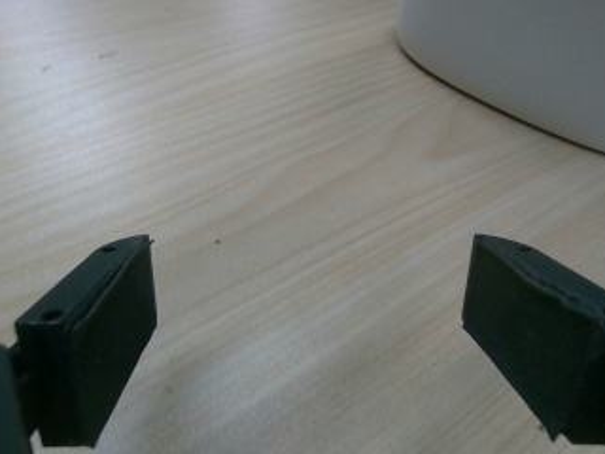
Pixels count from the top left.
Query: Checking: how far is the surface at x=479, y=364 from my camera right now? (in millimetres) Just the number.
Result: 133
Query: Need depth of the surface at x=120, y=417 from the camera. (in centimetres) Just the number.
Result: 11.0
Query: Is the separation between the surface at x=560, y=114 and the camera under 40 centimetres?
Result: Yes.
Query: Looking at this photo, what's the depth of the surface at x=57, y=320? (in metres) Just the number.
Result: 0.059
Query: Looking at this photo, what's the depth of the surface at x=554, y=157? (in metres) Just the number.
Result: 0.203
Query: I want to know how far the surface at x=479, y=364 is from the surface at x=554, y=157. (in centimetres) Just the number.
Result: 12.2
